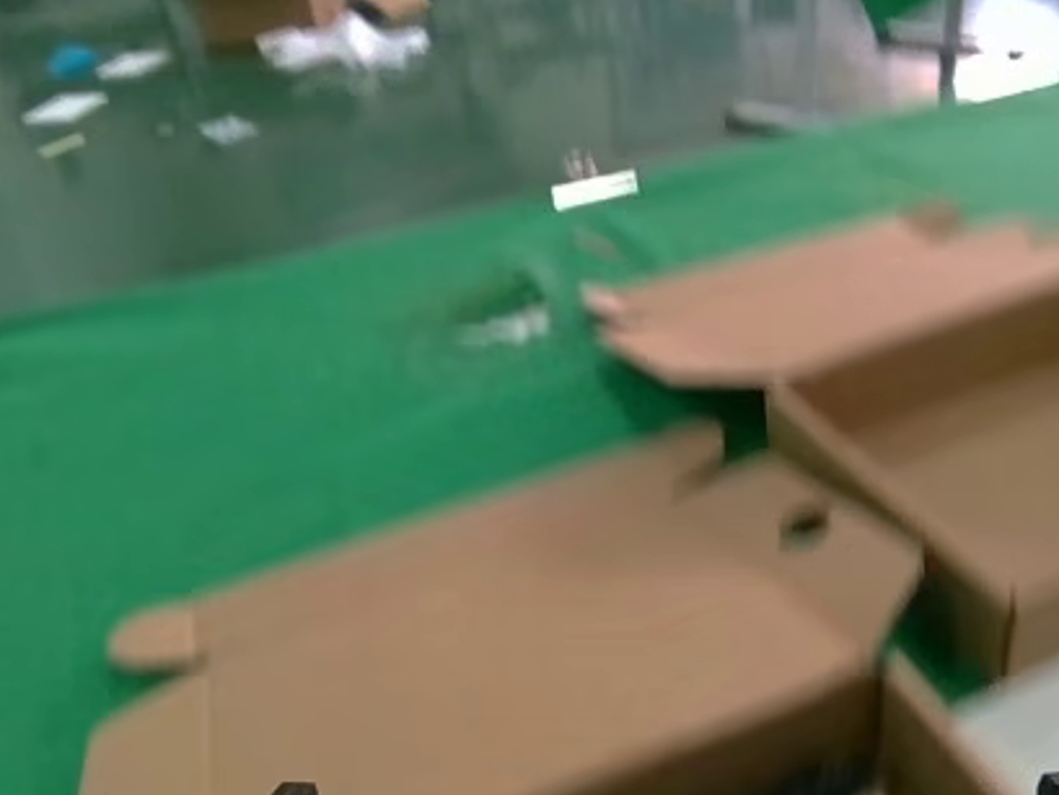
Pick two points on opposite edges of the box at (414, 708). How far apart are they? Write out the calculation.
Physical size ≈ 30.4 cm
Endpoints: (93, 744), (875, 657)
Size in the image = sqrt((875 - 93)^2 + (744 - 657)^2) = 787 px
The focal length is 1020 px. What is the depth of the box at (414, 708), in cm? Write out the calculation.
Depth = focal length * physical size / size in the image = 1020 * 30.4 / 787 = 39.4 cm
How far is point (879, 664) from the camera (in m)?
0.360
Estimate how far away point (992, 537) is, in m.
0.485
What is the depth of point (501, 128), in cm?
318.9
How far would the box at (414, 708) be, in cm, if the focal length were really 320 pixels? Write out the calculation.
Depth = focal length * physical size / size in the image = 320 * 30.4 / 787 = 12.4 cm
